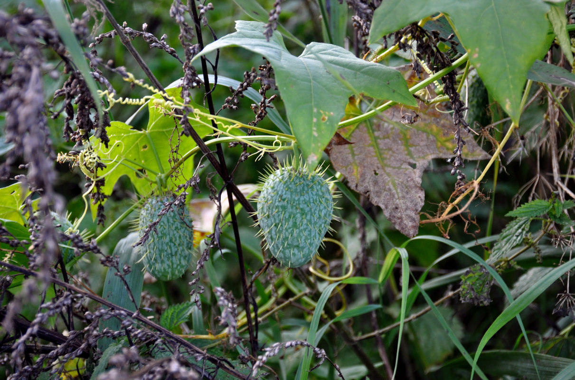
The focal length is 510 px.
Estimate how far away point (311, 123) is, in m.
0.18
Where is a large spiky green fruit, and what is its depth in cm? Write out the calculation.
Position in the image: (294, 213)
Edges: (292, 267), (296, 168)
Apparent size = √((296 - 292)² + (267 - 168)²) = 99 px
True size ≈ 4.3 cm
Depth = focal length · true size / apparent size = 510 · 4.3 / 99 = 22.2 cm
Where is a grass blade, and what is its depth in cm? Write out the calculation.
Position in the image: (403, 299)
Edges: (394, 377), (405, 250)
Apparent size = √((405 - 394)² + (377 - 250)²) = 127 px
True size ≈ 6.1 cm
Depth = focal length · true size / apparent size = 510 · 6.1 / 127 = 24.5 cm
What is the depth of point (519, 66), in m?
0.19
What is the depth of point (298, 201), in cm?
21.9
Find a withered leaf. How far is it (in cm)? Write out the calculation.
Position in the image: (398, 160)
Edges: (352, 187), (453, 125)
Apparent size = √((453 - 352)² + (187 - 125)²) = 119 px
True size ≈ 6.4 cm
Depth = focal length · true size / apparent size = 510 · 6.4 / 119 = 27.4 cm
